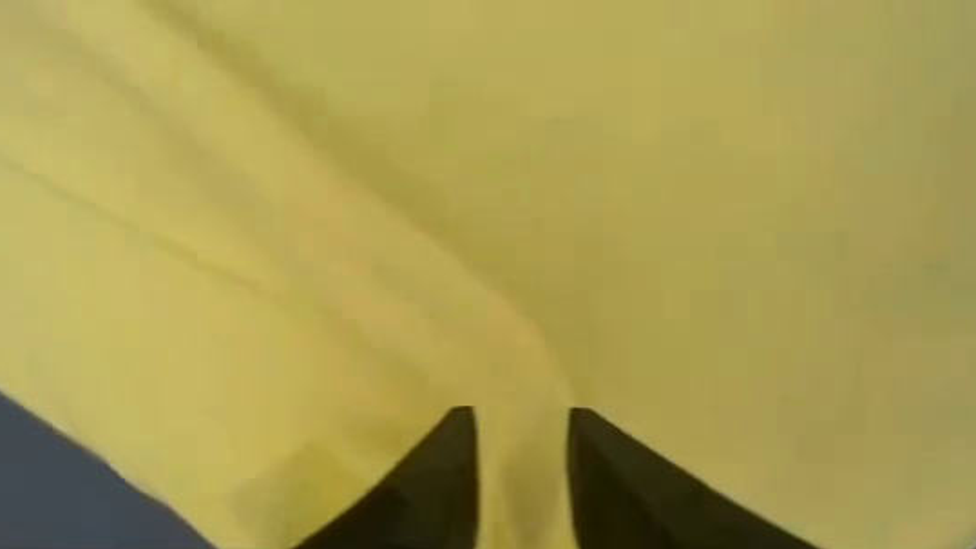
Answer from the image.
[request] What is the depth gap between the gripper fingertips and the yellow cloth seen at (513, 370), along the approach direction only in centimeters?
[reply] 4.8 centimetres
